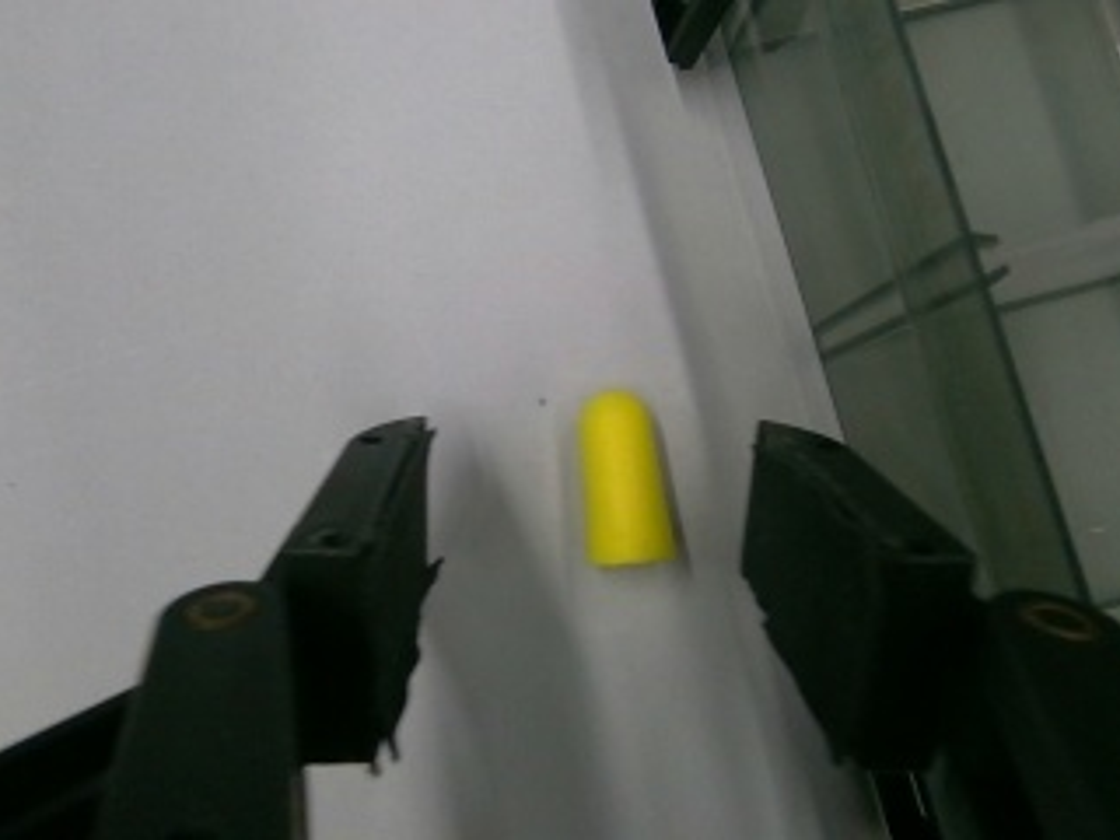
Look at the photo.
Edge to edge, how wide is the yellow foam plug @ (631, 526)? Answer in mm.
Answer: The yellow foam plug @ (631, 526) is approximately 11 mm in width.
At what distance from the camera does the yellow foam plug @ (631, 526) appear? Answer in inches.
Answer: The yellow foam plug @ (631, 526) has a depth from the camera of 4.0 in.
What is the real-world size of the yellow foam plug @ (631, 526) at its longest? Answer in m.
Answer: Measured along its longest side, the yellow foam plug @ (631, 526) is about 0.023 m.
